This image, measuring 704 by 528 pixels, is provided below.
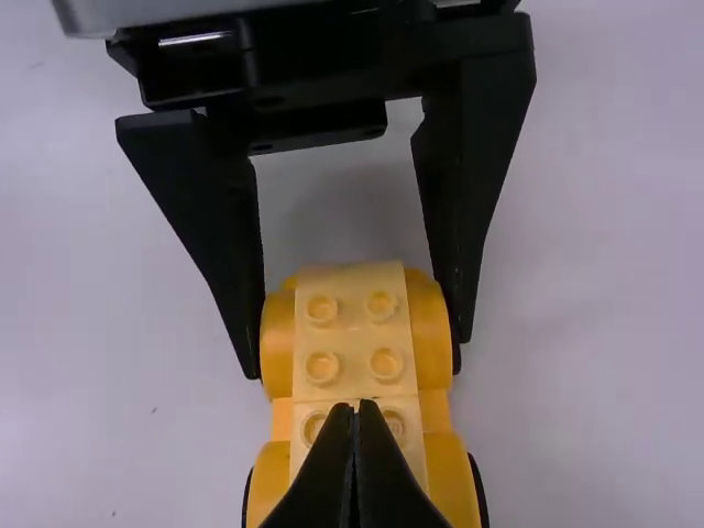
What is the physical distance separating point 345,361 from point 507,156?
0.064 metres

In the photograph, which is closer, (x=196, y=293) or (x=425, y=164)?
(x=425, y=164)

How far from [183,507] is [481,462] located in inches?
3.55

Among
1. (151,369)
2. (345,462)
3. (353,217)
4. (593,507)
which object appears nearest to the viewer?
(345,462)

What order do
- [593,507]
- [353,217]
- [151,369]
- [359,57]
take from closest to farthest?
[359,57], [593,507], [151,369], [353,217]

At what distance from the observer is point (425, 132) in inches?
5.26

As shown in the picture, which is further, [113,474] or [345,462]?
[113,474]

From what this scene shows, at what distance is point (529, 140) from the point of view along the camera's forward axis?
185 millimetres

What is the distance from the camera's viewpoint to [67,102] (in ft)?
0.738

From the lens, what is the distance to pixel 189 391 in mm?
145

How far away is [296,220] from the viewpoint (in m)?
0.176

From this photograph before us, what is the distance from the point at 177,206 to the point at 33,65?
22.4 cm

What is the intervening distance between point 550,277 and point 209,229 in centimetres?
11.7

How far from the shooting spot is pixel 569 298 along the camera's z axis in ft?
0.490

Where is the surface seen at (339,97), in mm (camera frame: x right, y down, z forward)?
(-4, -44, 110)

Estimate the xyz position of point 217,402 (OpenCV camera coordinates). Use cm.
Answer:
(-4.5, 4.4, 14.3)

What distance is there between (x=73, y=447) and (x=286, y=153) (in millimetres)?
137

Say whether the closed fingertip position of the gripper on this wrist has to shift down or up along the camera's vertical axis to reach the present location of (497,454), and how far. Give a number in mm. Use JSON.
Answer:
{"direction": "down", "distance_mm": 21}

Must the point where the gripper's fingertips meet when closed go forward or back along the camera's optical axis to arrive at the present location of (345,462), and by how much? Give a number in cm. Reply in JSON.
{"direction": "back", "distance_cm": 2.7}

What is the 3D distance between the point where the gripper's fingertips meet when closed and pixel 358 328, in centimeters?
2.5

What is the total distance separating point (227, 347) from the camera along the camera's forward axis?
0.152m

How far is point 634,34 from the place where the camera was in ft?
0.698

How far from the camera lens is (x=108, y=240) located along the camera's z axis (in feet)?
0.587

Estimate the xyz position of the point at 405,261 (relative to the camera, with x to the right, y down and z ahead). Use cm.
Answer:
(1.9, -0.3, 16.2)

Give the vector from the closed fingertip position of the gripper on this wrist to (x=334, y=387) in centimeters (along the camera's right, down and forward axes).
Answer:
(-0.5, -0.6, 0.9)

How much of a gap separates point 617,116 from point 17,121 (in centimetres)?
29.3

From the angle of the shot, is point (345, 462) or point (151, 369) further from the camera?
point (151, 369)
